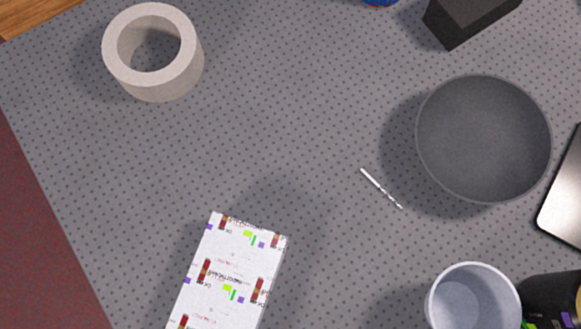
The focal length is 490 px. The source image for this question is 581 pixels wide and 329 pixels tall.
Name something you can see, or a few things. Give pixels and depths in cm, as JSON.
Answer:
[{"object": "cup", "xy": [473, 310], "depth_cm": 54.2}, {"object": "box", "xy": [477, 1], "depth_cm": 58.5}]

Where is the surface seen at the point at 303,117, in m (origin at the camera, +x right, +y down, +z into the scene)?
(0.016, -0.058, 0.612)

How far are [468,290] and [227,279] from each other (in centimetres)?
26.7

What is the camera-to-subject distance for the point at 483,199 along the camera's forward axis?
1.789ft

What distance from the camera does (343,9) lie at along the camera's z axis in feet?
2.139

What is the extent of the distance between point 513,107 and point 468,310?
0.244m

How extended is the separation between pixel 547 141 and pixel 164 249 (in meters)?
0.454

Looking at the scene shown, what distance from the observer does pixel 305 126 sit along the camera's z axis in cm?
60.9

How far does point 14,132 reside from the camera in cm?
61.7

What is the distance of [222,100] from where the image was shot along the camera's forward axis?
2.039 feet

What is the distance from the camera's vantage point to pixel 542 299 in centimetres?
47.4

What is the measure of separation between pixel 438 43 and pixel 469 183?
190 millimetres

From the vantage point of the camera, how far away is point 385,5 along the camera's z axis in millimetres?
641

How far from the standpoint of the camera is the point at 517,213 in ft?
1.880

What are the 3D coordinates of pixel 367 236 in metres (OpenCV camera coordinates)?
(0.089, 0.084, 0.571)
